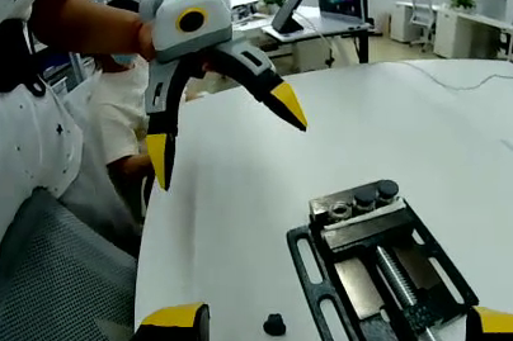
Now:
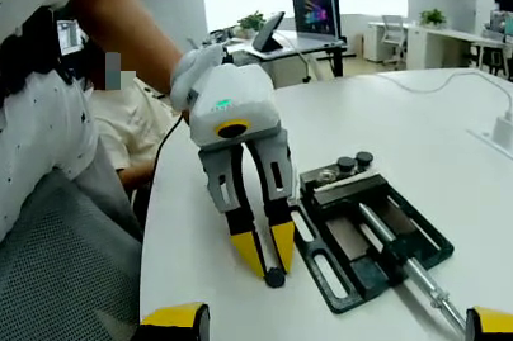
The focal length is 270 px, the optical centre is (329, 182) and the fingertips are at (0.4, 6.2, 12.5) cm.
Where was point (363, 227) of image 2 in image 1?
[379, 275]
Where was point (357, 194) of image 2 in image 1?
[375, 236]
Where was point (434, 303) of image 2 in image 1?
out of view
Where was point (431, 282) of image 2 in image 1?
out of view
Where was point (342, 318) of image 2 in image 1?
out of view
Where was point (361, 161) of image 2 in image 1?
[383, 194]
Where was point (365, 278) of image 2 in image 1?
out of view
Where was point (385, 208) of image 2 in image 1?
[407, 250]
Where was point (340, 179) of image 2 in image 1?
[357, 215]
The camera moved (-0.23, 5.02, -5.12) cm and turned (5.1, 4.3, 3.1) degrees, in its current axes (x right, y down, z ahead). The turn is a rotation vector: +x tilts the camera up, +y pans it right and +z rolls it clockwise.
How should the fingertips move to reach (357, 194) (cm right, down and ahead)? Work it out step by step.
Match in image 1: (375, 236)
Lens distortion: small
With the camera's turn undone = (375, 236) rotated by (-5.1, -4.3, -3.1) degrees = (359, 259)
Shift in y = 259 - 194 = 65 px
Pixels from centre = 259 - 182 = 77 px
Depth = (focal length * move down - pixels from centre * move ahead) / shift = (270 * 5.02 - 77 * (-5.12)) / 65 = (1355.4 - (-394.24)) / 65 = 1749.64 / 65 = 26.9 cm
Right of the camera = (x - centre x) * depth / focal length = (357 - 329) * 26.9 / 270 = 2.8 cm
Down from the camera = (y - centre y) * depth / focal length = (194 - 182) * 26.9 / 270 = 1.2 cm
From the fingertips = (right, down, depth) - fingertips = (2.8, 1.2, 26.9) - (0.4, 6.2, 12.5) = (2.4, -5.0, 14.4) cm
Between the fingers? no
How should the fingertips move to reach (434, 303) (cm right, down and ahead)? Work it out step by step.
Match in image 1: out of view, so can't triangulate
Depth by eye ~ 18.0 cm
Right of the camera ~ 8.0 cm
Down from the camera ~ 9.2 cm
From the fingertips = (right, down, depth) - fingertips = (8.0, 9.2, 18.0) - (0.4, 6.2, 12.5) = (7.6, 3.0, 5.5) cm
Between the fingers? no
